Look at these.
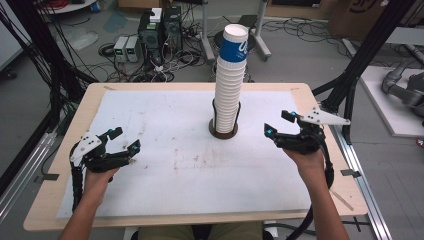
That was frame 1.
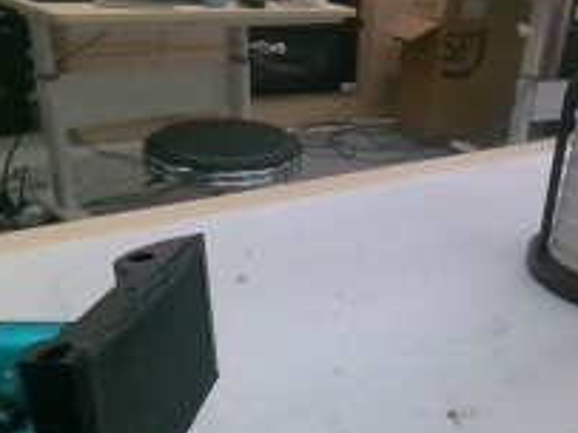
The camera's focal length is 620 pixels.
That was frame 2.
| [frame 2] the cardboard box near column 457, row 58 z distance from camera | 8.4 ft |
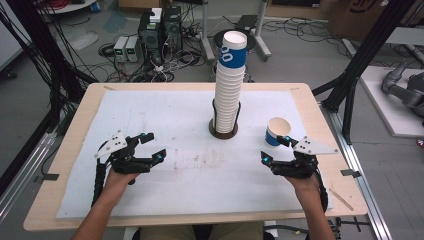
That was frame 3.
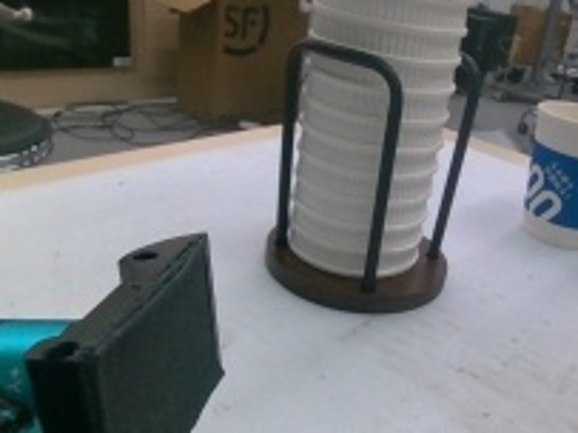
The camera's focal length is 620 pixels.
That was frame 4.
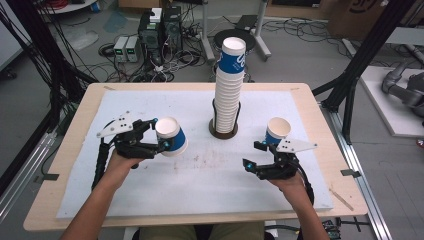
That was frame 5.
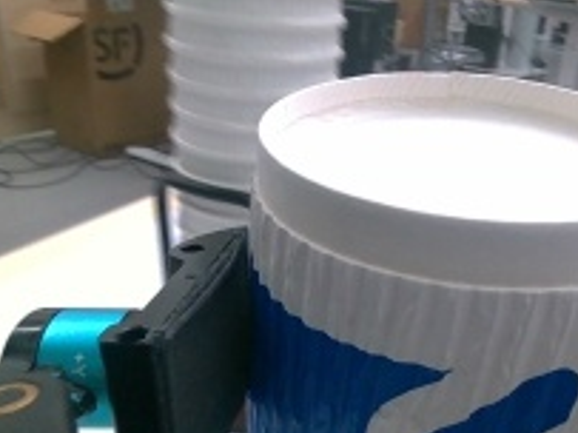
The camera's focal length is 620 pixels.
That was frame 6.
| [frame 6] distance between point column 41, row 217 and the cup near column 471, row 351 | 7.1 ft |
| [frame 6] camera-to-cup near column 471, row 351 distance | 0.2 ft |
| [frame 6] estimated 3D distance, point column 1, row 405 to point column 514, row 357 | 0.2 ft |
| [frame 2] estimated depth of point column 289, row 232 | 1.4 ft |
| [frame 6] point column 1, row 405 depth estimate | 0.2 ft |
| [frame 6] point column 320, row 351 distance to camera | 0.2 ft |
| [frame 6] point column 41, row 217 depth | 6.8 ft |
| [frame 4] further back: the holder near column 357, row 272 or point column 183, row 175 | point column 183, row 175 |
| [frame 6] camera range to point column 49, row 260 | 1.6 ft |
